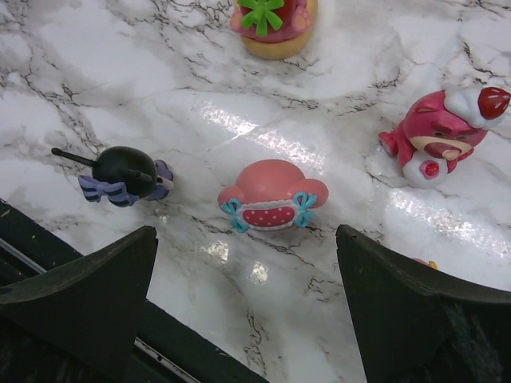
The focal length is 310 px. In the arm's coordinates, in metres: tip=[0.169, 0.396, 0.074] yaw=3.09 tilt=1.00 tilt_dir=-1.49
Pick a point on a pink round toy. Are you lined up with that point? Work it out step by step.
Pink round toy: pixel (271, 197)
Spot straight below the gripper: (251, 234)
Gap right in the picture ≈ 0.013 m
Gap up in the picture ≈ 0.018 m
Picture right, in the arm's axes = (cos(yaw), sin(yaw)) = (cos(3.09), sin(3.09)) = (-0.999, 0.052)
Picture up, in the arm's axes = (-sin(yaw), cos(yaw)) = (-0.052, -0.999)
Move = gap right · picture right + gap up · picture up = 0.013 · (-0.999, 0.052) + 0.018 · (-0.052, -0.999) = (-0.014, -0.017) m
New position = tip + move = (0.169, 0.396) + (-0.014, -0.017) = (0.155, 0.379) m
Length of the move = √((-0.014)² + (-0.017)²) = 0.022 m
Lined up (within 0.02 m)? 0.022 ≥ 0.02, so no
